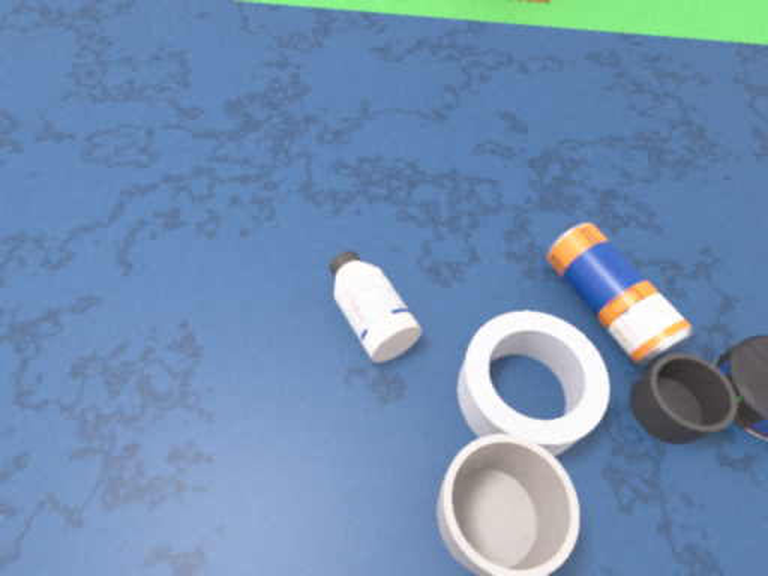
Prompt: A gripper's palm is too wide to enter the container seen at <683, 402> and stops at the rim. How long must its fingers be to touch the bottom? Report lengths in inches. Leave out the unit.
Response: 1.5

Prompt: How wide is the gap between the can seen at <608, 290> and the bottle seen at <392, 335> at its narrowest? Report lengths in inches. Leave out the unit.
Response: 6.0

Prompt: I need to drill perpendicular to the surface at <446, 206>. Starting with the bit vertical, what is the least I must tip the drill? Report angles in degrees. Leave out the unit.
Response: 0

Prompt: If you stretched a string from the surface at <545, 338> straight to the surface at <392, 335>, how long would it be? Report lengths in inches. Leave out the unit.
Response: 5.1

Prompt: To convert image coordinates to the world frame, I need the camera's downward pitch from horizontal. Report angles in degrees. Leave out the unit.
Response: 57

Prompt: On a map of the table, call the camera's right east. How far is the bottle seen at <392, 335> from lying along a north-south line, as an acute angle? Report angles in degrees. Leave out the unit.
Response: 30

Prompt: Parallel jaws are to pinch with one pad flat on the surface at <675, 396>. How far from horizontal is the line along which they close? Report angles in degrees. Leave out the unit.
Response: 90

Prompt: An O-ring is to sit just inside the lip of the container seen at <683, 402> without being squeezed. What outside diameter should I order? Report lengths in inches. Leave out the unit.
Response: 2.2

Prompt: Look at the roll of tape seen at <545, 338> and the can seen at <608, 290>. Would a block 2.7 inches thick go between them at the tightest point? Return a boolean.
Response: false

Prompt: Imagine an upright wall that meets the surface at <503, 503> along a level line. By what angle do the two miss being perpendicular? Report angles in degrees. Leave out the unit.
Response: 0

